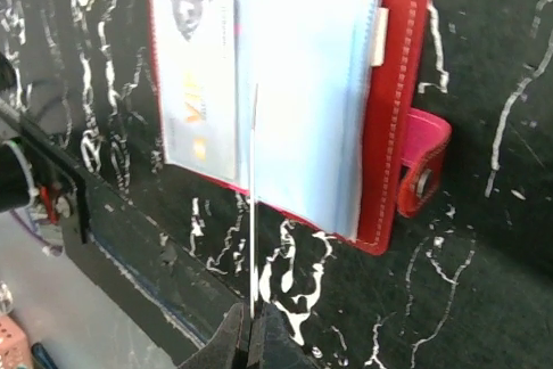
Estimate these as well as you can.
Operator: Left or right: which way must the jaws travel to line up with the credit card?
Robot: Left.
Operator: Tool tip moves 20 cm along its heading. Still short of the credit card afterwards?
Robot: No.
